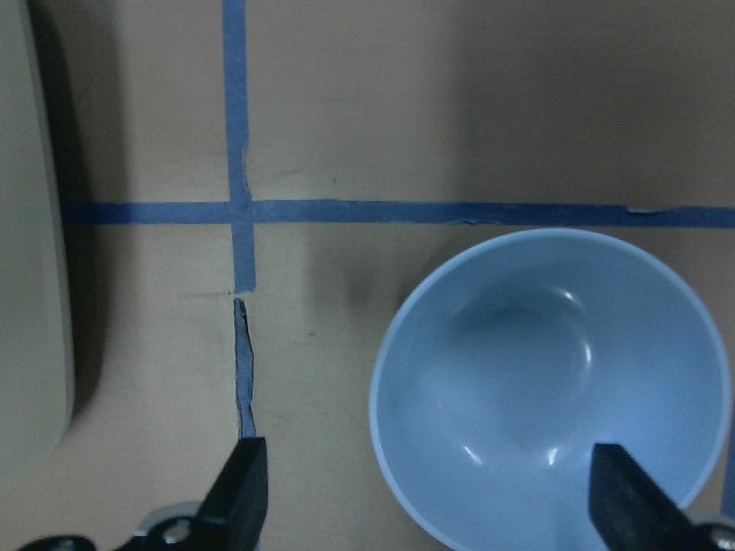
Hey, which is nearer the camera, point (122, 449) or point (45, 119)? point (45, 119)
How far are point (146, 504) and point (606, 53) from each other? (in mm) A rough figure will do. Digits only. 308
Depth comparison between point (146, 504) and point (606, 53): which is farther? point (146, 504)
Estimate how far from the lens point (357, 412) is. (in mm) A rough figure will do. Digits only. 261
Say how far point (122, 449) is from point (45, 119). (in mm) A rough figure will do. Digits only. 160
